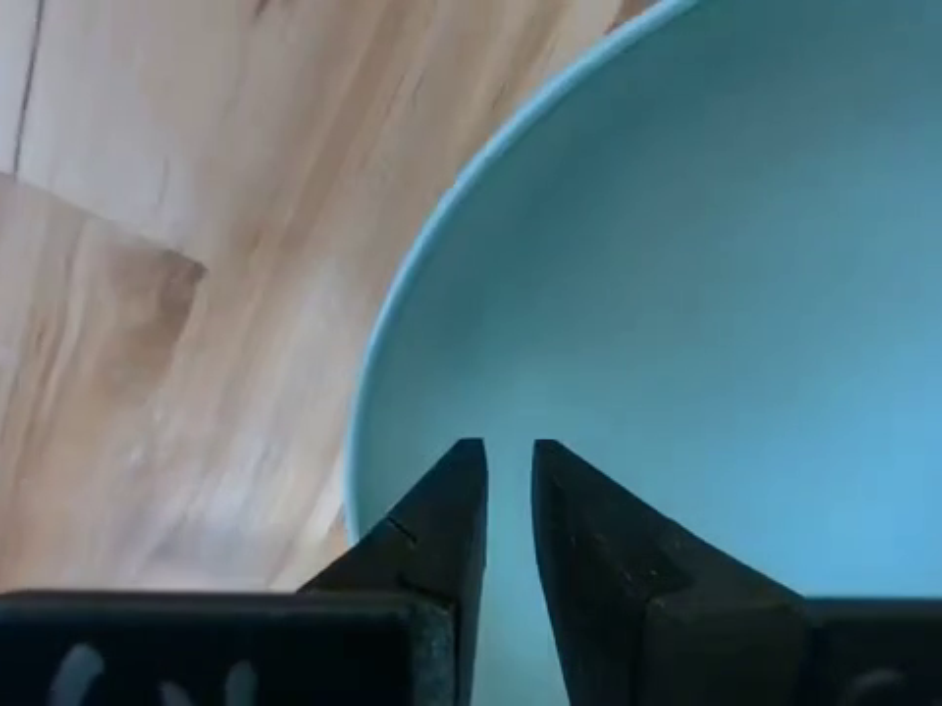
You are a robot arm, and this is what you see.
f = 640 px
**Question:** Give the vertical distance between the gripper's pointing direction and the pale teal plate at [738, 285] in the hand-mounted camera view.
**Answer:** up by 2.7 cm

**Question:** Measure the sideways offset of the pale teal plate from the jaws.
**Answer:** right by 4.3 cm

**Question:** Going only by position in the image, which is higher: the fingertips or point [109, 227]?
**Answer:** point [109, 227]

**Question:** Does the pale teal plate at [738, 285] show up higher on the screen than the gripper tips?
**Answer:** yes

